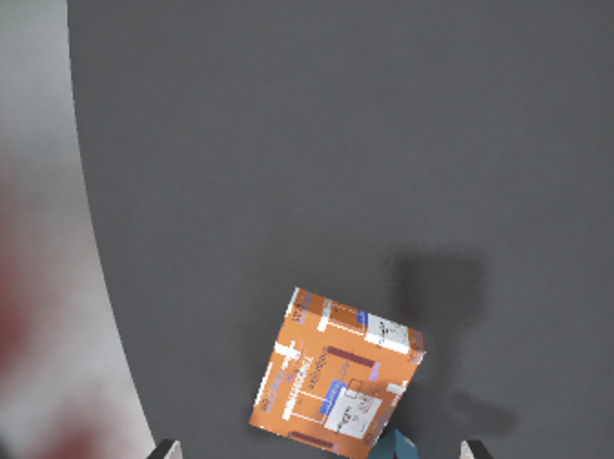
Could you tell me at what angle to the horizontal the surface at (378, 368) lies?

0°

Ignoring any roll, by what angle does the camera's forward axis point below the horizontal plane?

72°

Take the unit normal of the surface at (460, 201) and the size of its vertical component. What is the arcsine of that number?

90°

